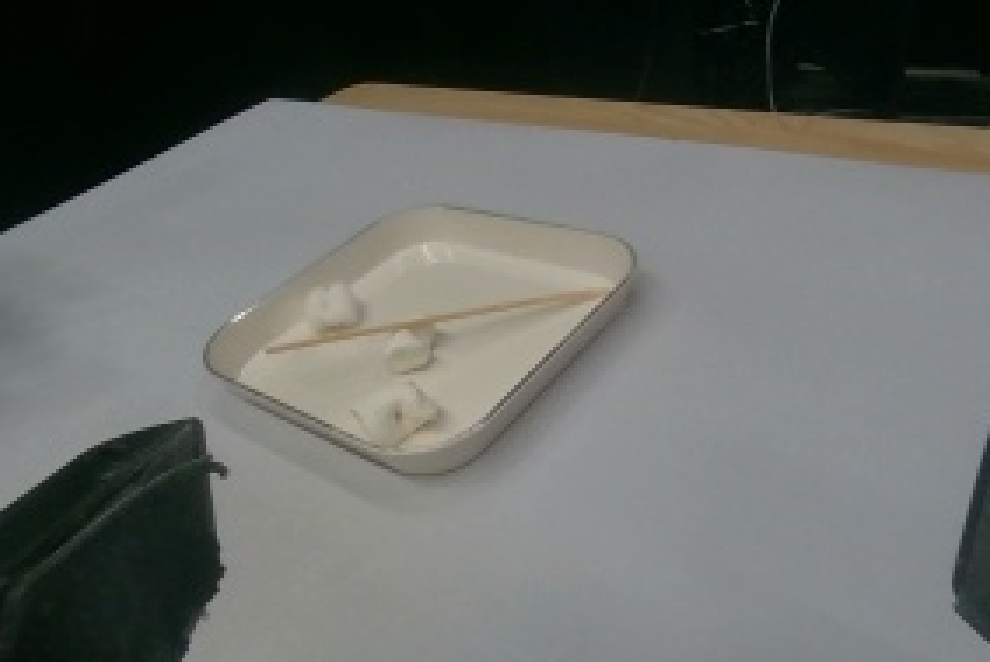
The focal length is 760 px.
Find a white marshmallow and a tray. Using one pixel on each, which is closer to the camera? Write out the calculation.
White marshmallow: pixel (397, 411), depth ≈ 27.8 cm
Tray: pixel (432, 260), depth ≈ 38.4 cm
Depths: 27.8 < 38.4
Answer: white marshmallow
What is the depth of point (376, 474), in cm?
27.5
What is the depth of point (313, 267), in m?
0.365
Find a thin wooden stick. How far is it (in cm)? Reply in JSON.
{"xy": [407, 327], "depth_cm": 33.5}
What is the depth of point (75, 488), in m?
0.069
